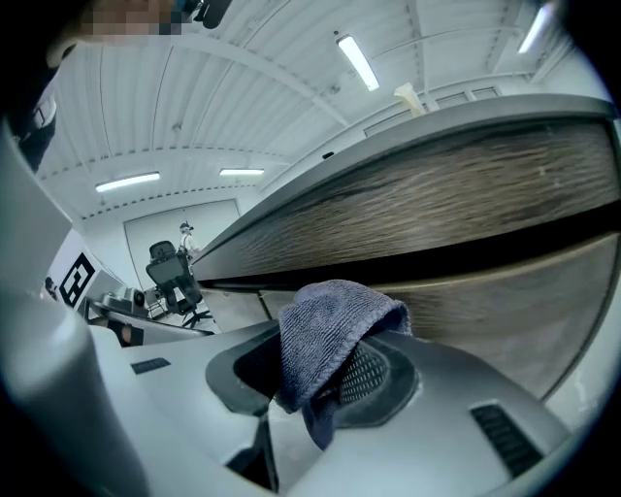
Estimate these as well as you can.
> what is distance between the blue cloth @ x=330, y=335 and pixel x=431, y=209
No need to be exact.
around 0.08 m
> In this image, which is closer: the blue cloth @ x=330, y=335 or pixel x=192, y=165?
the blue cloth @ x=330, y=335
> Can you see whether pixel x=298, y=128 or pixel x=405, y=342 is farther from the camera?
pixel x=298, y=128
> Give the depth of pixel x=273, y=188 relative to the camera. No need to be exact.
around 4.84 m
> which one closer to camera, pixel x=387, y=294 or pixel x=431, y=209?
pixel x=431, y=209
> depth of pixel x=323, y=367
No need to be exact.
around 0.06 m
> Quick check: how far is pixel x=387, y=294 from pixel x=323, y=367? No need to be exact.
around 0.06 m
